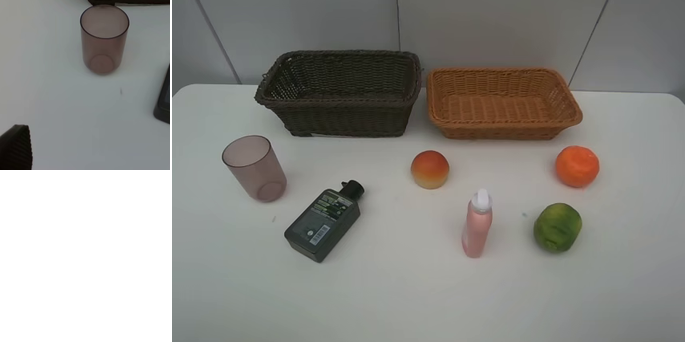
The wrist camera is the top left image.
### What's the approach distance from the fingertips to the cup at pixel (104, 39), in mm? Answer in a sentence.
The cup at pixel (104, 39) lies ahead of the gripper tips, along the gripper axis, by 238 millimetres.

